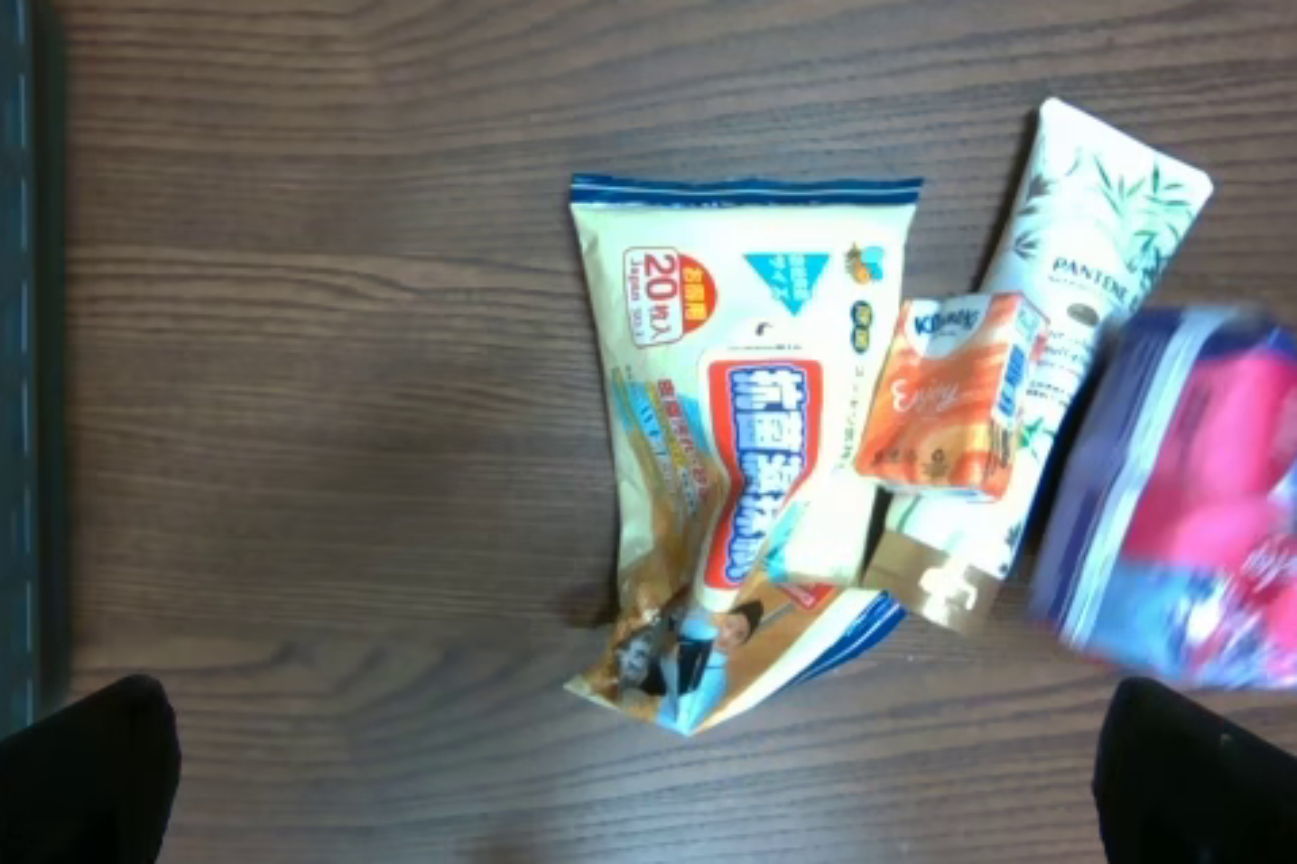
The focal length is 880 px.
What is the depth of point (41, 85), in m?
0.333
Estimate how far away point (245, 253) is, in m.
0.357
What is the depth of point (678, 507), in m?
0.343
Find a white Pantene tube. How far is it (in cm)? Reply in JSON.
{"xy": [1108, 199], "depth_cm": 34.2}
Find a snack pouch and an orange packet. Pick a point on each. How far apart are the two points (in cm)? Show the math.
Snack pouch: pixel (745, 266), depth ≈ 32.8 cm
Orange packet: pixel (970, 337), depth ≈ 33.5 cm
Difference in the image plane ≈ 9.1 cm
Depth difference = 33.5 - 32.8 = 0.7 cm
Total distance = sqrt(difference in the image plane^2 + depth difference^2) = sqrt(9.1^2 + 0.7^2) = 9.1 cm
